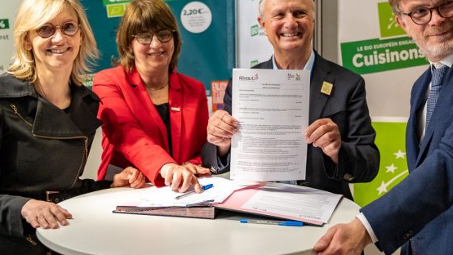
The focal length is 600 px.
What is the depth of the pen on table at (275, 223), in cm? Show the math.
Edge pixels: (239, 220), (303, 224)
Real size ≈ 16.2 cm
Size in the image = √((303 - 239)² + (224 - 220)²) = 64 px
Depth = focal length × real size / size in the image = 600 × 16.2 / 64 = 151.9 cm
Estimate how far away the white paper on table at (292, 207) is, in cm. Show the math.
Edge pixels: (251, 197), (334, 211)
Real size ≈ 23.2 cm
Size in the image = √((334 - 251)² + (211 - 197)²) = 84 px
Depth = focal length × real size / size in the image = 600 × 23.2 / 84 = 165.7 cm
